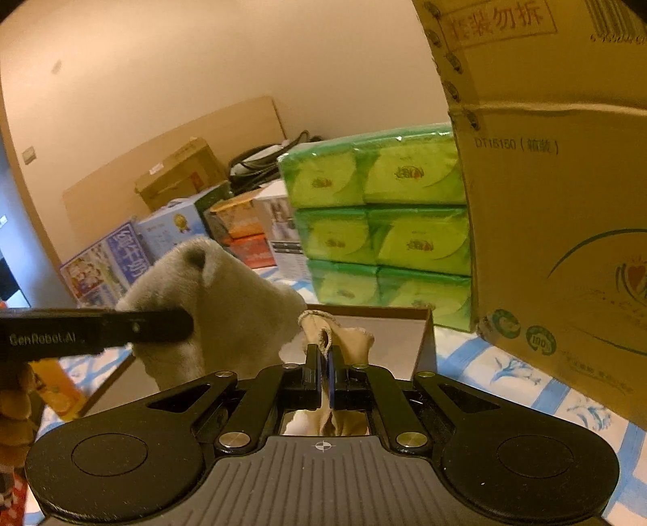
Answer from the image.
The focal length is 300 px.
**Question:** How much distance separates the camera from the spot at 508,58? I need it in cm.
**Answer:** Close to 14.1 cm.

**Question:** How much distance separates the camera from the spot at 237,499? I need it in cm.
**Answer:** Close to 4.2 cm.

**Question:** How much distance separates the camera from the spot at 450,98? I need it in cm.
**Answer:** Close to 21.1 cm.

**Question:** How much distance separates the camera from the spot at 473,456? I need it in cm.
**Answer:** Close to 5.1 cm.

